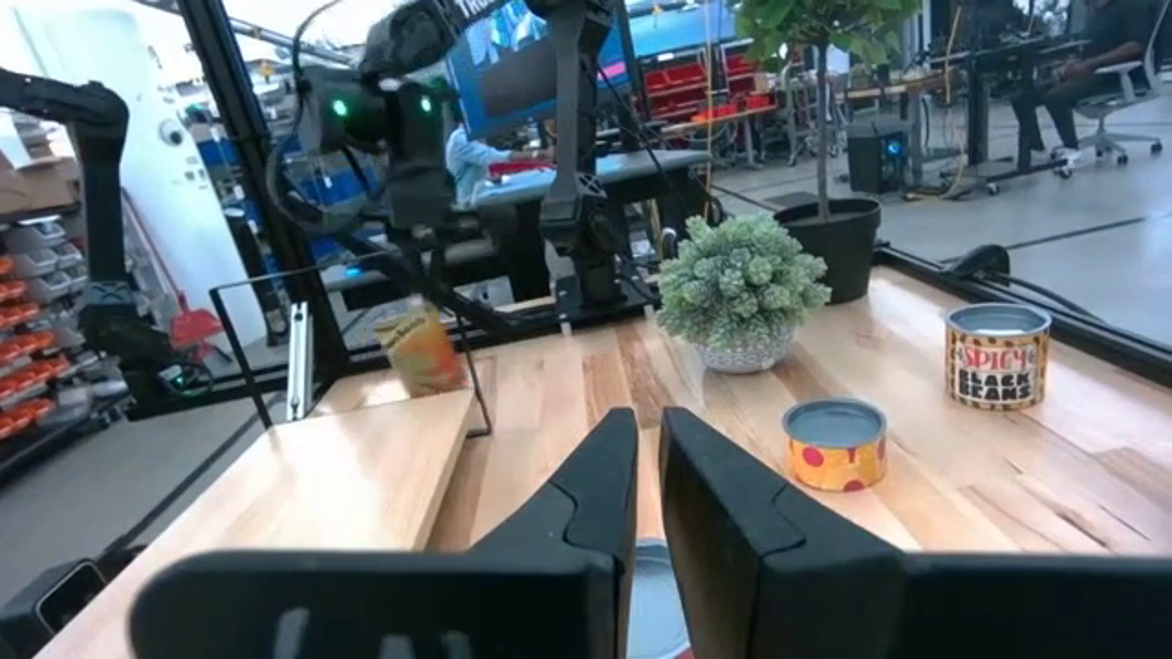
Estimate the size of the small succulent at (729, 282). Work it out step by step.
True span ≈ 13.4 cm
Endpoints: (659, 286), (818, 277)
Span in pixels = √((818 − 659)² + (286 − 277)²) = 159 px
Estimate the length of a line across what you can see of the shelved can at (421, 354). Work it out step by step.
True span ≈ 6.0 cm
Endpoints: (394, 368), (450, 341)
Span in pixels = √((450 − 394)² + (368 − 341)²) = 62 px
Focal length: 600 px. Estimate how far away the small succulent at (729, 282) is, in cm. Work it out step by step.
Distance from the camera = focal length × true span / span in pixels = 600 × 13.4 / 159 = 50.6 cm
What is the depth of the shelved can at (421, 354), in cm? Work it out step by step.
Distance from the camera = focal length × true span / span in pixels = 600 × 6.0 / 62 = 58.1 cm
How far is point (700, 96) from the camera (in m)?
4.08
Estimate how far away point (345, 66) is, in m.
0.53
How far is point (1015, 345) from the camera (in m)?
0.40
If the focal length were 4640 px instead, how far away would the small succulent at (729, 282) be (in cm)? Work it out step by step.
Distance from the camera = focal length × true span / span in pixels = 4640 × 13.4 / 159 = 391.0 cm
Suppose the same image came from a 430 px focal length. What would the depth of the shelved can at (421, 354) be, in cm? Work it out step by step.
Distance from the camera = focal length × true span / span in pixels = 430 × 6.0 / 62 = 41.6 cm
